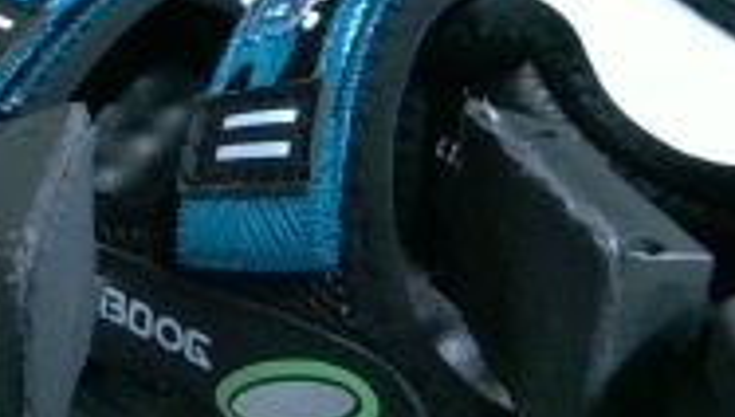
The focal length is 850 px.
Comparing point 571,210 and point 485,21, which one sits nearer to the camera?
point 571,210

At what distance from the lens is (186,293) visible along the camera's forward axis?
3.97 inches

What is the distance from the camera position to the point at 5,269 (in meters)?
0.07

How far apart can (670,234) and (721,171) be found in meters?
0.04

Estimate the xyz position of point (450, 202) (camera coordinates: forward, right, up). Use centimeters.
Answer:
(10.5, 0.9, 0.1)

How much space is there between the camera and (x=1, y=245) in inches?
2.59

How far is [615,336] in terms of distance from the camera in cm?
7.6

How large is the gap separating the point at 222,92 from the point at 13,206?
34 mm

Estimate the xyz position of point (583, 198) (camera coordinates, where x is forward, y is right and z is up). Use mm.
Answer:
(81, 19, 1)

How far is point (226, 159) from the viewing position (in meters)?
0.10

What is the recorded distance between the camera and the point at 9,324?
0.07 metres

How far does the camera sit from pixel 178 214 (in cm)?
9.8

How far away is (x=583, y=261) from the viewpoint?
77mm

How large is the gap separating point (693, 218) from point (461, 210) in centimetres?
3.1

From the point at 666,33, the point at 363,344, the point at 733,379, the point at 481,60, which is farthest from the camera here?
the point at 666,33

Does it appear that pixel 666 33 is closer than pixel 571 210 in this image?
No

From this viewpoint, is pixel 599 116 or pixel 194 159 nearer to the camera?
pixel 194 159

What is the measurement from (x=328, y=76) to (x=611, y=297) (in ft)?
0.12

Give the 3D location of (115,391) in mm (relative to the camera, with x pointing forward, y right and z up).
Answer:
(110, -33, -24)

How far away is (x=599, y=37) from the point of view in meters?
0.25

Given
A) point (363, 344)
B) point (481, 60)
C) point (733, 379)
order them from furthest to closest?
point (481, 60) > point (363, 344) > point (733, 379)

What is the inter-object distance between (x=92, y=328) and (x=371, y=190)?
3.6 centimetres
